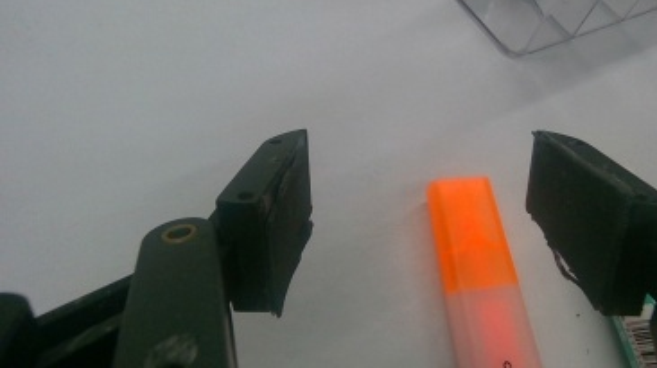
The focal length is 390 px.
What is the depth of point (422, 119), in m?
0.175
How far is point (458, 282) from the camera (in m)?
0.125
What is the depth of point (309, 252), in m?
0.138
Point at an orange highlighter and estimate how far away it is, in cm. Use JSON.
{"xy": [490, 327], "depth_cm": 11.8}
